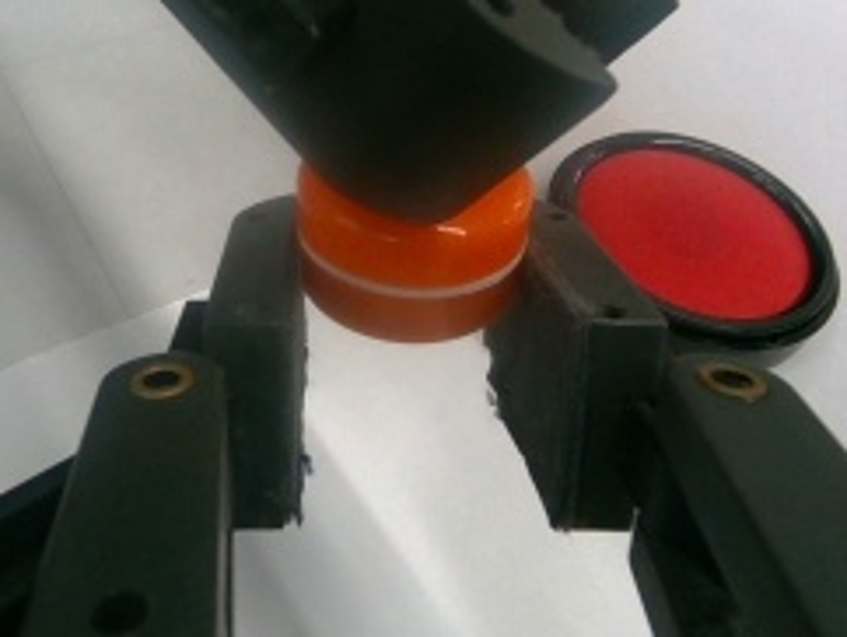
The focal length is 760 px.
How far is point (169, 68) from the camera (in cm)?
23.0
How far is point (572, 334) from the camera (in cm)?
7.3
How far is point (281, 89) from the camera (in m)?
0.070
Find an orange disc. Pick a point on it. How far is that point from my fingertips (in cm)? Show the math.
Where the fingertips would meet: pixel (391, 260), depth ≈ 11.2 cm
Orange disc: pixel (407, 278), depth ≈ 6.7 cm
Forward = object depth − fingertip depth = 6.7 − 11.2 = -4.5 cm
Right of the fingertips ≈ -0.2 cm
Down from the fingertips ≈ -0.1 cm
Straight-line distance = √(forward² + right² + down²) = √((-4.5)² + (-0.2)² + (-0.1)²) = 4.5 cm
